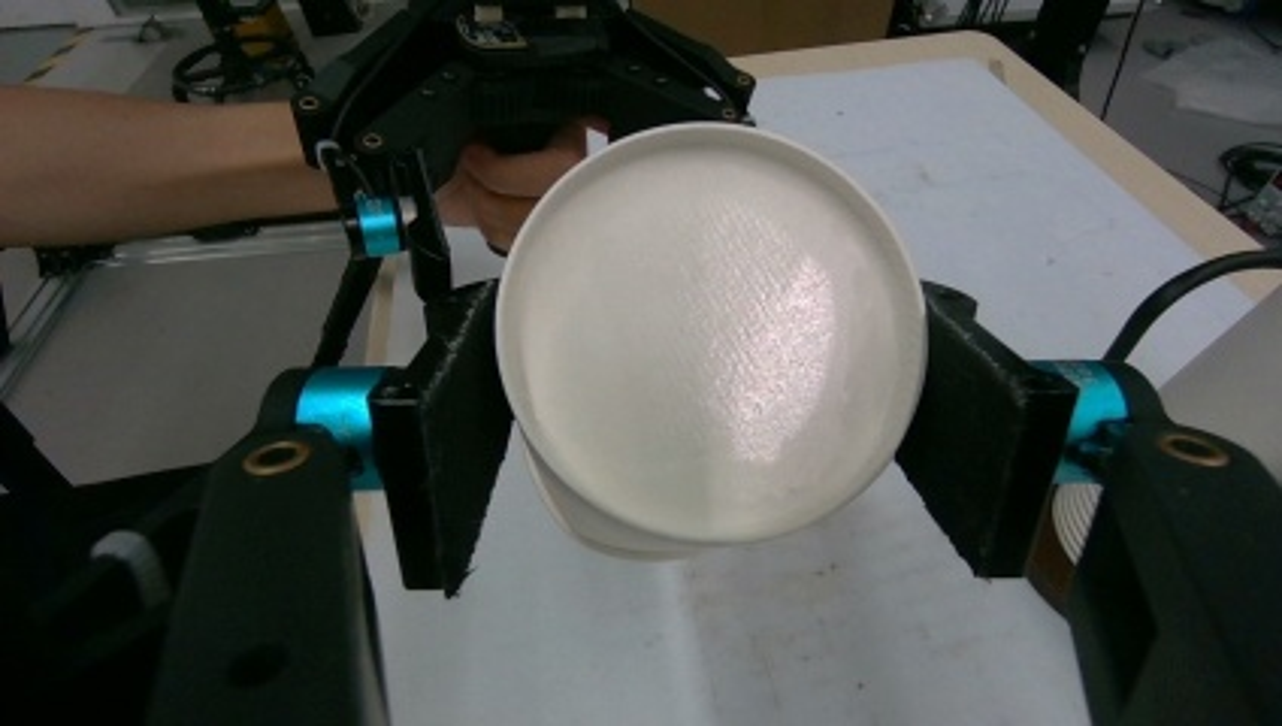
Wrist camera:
**Question:** Grasp planning: width of the white paper cup?
**Answer:** Probably around 6.2 cm.

**Question:** Give me the depth of the white paper cup.
**Answer:** It's roughly 9.9 cm from the lens.

